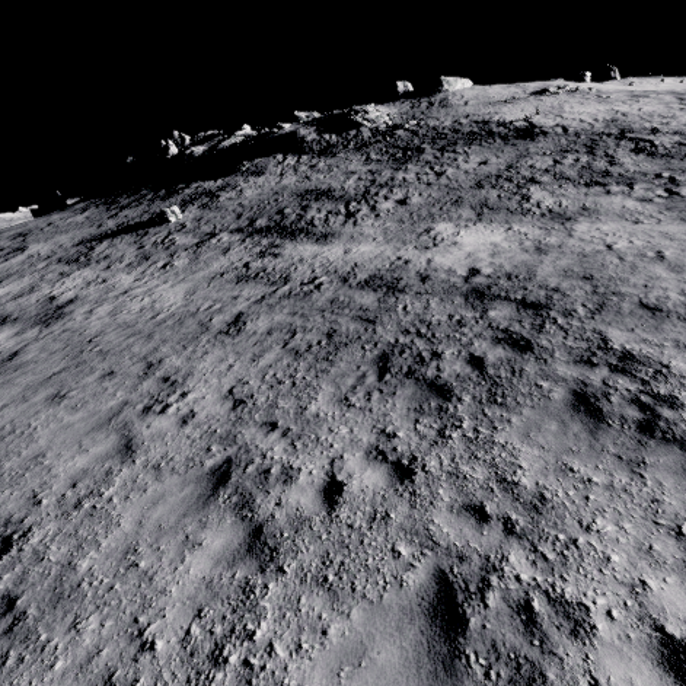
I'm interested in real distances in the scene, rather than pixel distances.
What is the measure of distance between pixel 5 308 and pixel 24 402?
1443 cm

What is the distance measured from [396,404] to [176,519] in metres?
3.94

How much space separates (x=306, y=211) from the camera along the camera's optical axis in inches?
1130

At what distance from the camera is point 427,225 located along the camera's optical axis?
2144 cm

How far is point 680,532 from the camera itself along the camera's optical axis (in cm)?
491

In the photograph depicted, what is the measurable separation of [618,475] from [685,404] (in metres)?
1.97

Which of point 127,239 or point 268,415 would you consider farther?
point 127,239

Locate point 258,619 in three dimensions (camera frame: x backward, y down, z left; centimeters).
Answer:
(-506, 287, 87)

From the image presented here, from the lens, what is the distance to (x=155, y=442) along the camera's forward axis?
29.2ft

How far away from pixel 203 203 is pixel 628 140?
3143cm

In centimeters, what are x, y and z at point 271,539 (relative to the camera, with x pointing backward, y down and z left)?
(-605, 246, 88)

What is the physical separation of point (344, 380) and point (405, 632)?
548 cm

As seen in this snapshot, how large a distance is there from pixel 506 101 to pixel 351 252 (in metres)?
40.8

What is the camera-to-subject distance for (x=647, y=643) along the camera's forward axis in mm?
3995

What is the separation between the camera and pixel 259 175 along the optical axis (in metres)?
45.3

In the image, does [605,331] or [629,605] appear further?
[605,331]

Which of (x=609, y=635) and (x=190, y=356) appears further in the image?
(x=190, y=356)

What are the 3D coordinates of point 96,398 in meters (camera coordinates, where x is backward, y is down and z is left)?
(-11.14, 1.24, 5.66)

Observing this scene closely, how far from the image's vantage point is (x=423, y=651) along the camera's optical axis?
14.3ft

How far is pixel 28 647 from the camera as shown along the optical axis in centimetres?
539

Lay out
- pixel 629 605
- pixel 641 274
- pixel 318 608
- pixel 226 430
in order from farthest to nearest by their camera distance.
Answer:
pixel 641 274 > pixel 226 430 > pixel 318 608 > pixel 629 605

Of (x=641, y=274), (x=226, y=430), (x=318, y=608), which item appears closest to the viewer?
(x=318, y=608)

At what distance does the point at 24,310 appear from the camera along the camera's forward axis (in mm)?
21763
